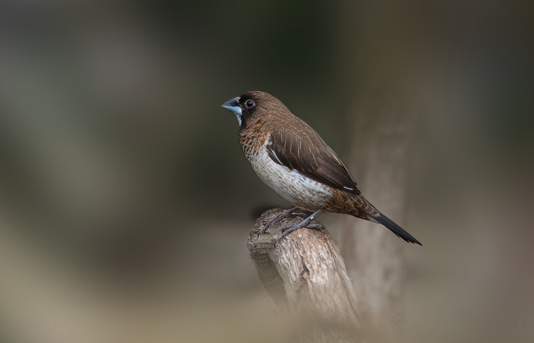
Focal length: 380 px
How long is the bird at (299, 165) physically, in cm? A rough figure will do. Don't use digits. eleven centimetres
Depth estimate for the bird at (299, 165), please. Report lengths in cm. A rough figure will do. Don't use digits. seventeen centimetres
